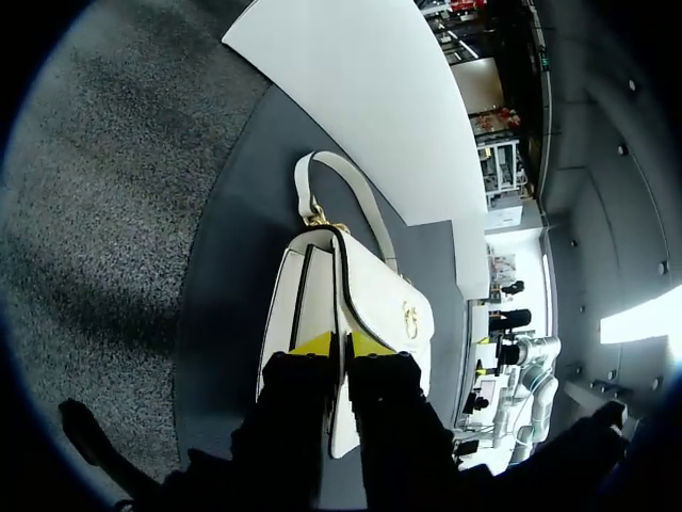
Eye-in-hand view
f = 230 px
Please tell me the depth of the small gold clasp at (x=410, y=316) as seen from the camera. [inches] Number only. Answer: 7.0
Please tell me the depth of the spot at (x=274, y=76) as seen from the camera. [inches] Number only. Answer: 6.0
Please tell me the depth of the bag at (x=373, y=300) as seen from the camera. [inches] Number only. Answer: 5.3
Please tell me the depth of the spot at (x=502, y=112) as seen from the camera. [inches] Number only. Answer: 84.0
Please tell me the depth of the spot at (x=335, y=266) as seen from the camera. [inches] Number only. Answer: 4.9
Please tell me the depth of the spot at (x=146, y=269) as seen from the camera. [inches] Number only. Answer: 3.3
